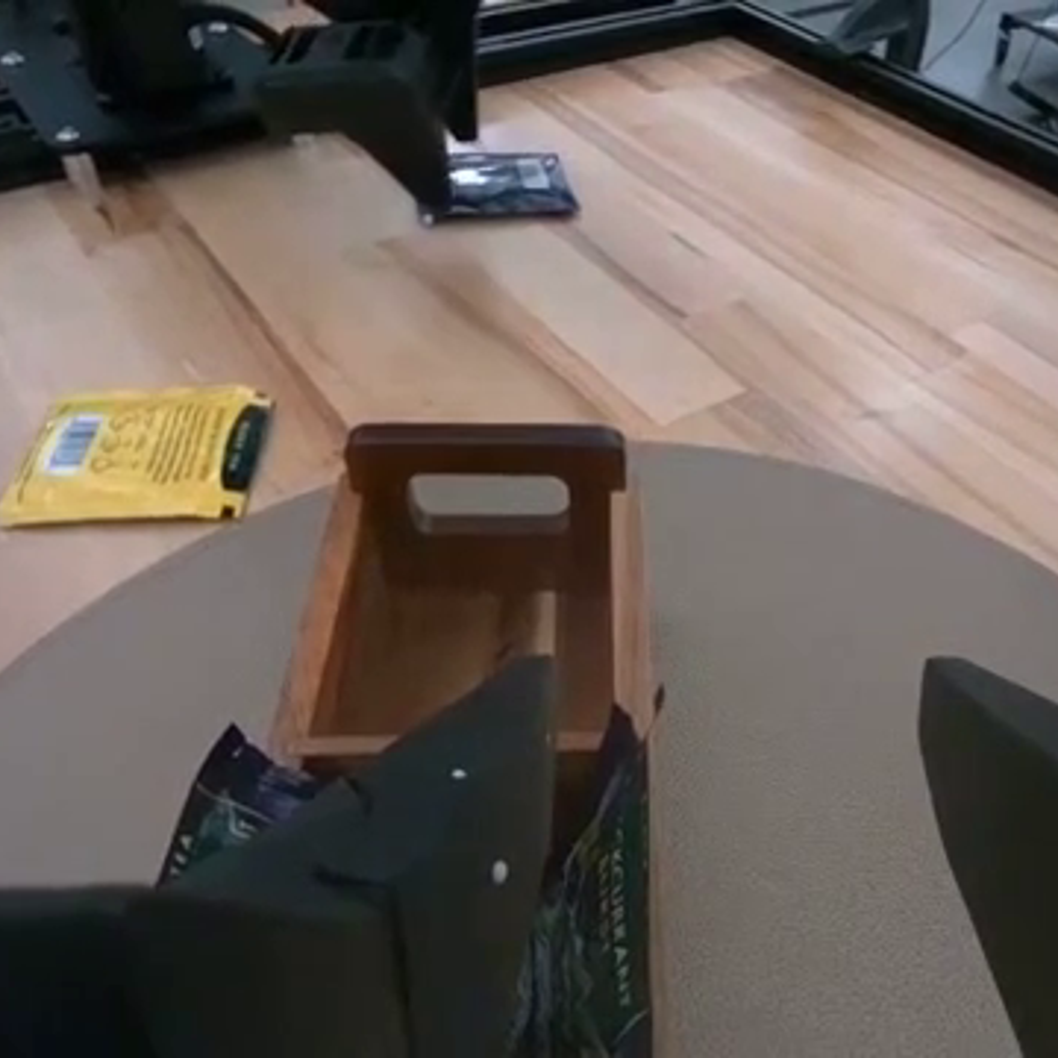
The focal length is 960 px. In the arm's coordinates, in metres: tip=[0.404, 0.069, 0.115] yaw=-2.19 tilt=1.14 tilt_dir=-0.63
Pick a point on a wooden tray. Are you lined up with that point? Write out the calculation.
Wooden tray: pixel (462, 615)
Spot straight below the gripper: (690, 1055)
Error right in the image ≈ -0.063 m
Error up in the image ≈ 0.109 m
Image right, in the arm's axes = (cos(yaw), sin(yaw)) = (cos(-2.19), sin(-2.19)) = (-0.580, -0.814)
Image up, in the arm's axes = (-sin(yaw), cos(yaw)) = (0.814, -0.580)
Move = error right * image right + error up * image up = -0.063 * (-0.580, -0.814) + 0.109 * (0.814, -0.580) = (0.125, -0.012) m
New position = tip + move = (0.404, 0.069) + (0.125, -0.012) = (0.529, 0.057) m
Distance to move = sqrt(0.125^2 + (-0.012)^2) = 0.126 m
Lined up (within 0.02 m)? 0.126 >= 0.02, so no
